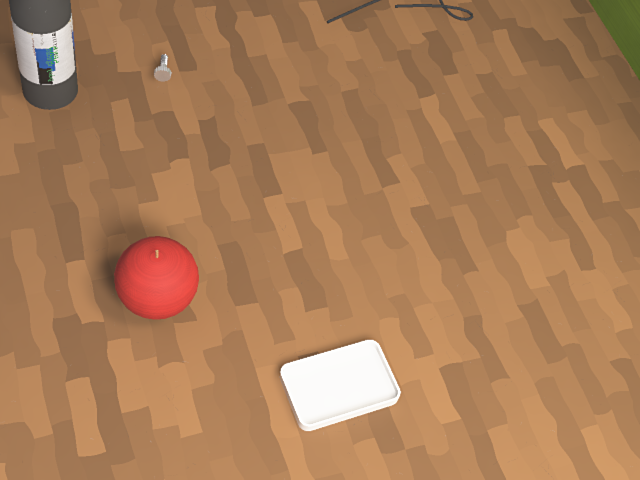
Can you tell how far the spot at (4, 30) is from the camera? Answer in cm. Roughly is fine. 120 cm
Is the bolt located at (162, 70) or is the spot at (299, 377) the farther one from the camera? the bolt located at (162, 70)
What's the depth to the tray located at (339, 385)? Answer in cm. Roughly is fine. 100 cm
